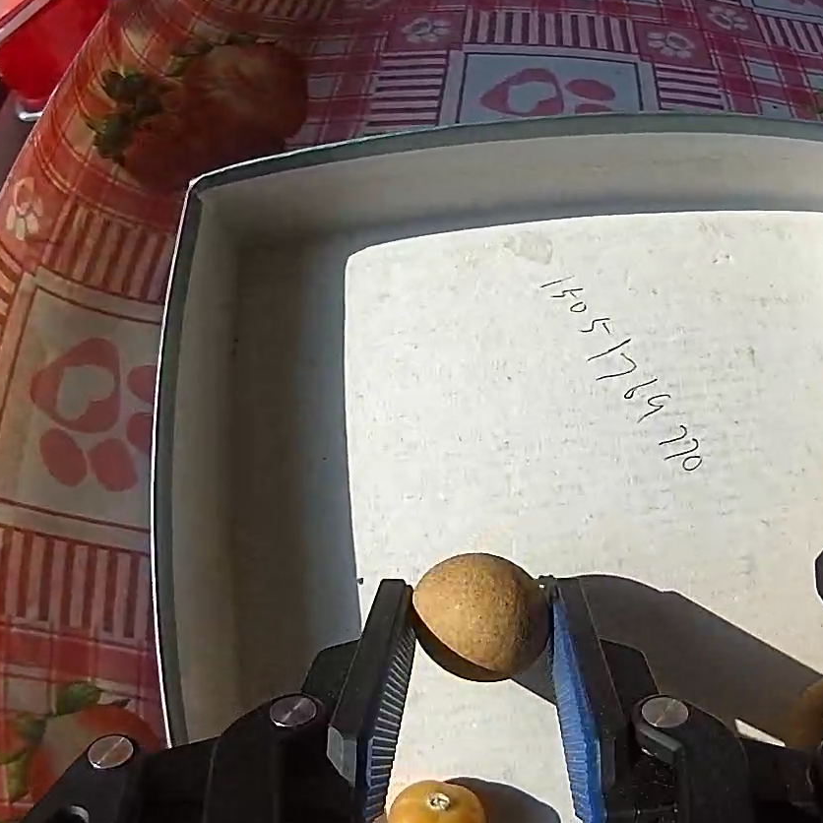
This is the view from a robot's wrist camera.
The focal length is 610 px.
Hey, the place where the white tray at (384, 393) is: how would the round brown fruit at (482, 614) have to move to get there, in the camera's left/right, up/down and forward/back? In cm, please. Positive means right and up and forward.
(-2.5, +4.3, +5.1)

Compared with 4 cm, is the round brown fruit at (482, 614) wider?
No

